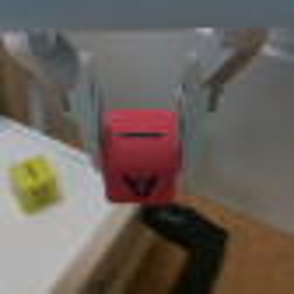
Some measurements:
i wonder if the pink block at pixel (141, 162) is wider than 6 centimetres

No.

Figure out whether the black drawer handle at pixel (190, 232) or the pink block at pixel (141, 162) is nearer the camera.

The pink block.

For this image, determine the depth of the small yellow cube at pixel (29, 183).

13.4 inches.

